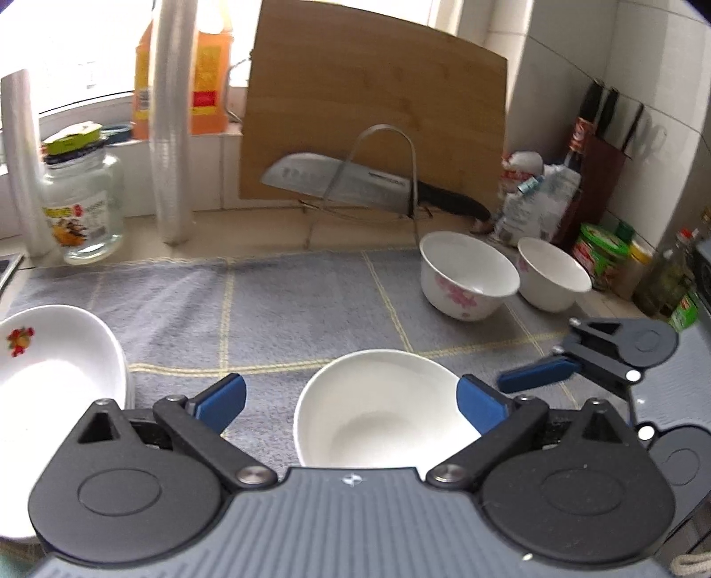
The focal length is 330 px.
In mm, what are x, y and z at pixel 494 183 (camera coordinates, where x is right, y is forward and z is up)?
(208, 427, 167)

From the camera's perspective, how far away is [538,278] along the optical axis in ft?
1.075

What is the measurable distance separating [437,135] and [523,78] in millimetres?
247

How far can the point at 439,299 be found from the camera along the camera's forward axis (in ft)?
0.995

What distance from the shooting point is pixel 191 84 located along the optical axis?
25.7 cm

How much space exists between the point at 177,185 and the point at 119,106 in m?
0.259

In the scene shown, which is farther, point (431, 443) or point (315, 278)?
point (315, 278)

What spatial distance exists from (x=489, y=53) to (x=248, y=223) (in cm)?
42.4

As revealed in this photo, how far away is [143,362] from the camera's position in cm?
21.0

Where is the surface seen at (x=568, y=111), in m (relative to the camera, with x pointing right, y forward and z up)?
(0.419, 0.456, 0.360)

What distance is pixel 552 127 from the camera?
0.476 metres

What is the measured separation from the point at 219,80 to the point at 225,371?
1.130 ft

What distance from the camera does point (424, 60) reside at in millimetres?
330

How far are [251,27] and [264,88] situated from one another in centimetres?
15.5

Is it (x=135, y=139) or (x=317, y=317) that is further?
(x=135, y=139)

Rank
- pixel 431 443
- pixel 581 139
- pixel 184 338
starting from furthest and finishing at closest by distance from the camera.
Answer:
pixel 581 139 > pixel 184 338 > pixel 431 443

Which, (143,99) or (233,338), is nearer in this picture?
(233,338)

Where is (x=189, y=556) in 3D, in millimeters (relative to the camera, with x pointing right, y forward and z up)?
(-24, 32, -38)

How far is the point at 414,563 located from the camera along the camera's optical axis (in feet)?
0.110

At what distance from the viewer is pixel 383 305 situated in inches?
12.60

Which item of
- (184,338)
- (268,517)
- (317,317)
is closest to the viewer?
(268,517)

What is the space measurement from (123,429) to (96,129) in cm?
35.2

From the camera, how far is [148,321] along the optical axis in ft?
0.796
